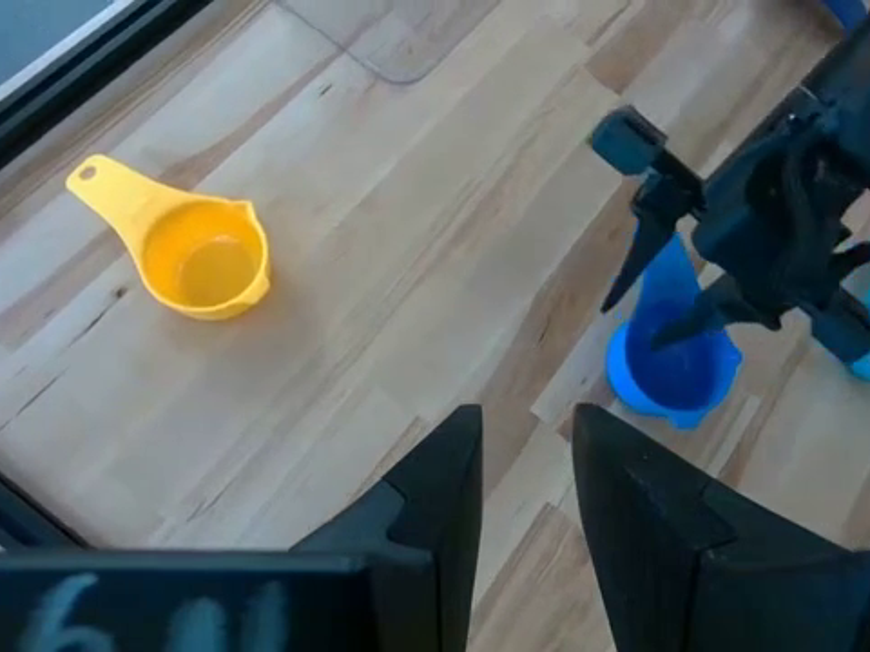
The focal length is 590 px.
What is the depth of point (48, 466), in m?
0.34
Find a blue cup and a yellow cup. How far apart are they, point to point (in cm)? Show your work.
Blue cup: pixel (671, 383), depth: about 38.1 cm
Yellow cup: pixel (193, 236), depth: about 36.7 cm
Offset in the image plane: about 31.9 cm
Depth offset = 38.1 - 36.7 = 1.4 cm
Distance = sqrt(offset in the image plane^2 + depth offset^2) = sqrt(31.9^2 + 1.4^2) = 31.9 cm
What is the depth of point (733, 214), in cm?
25.8
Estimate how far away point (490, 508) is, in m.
0.37
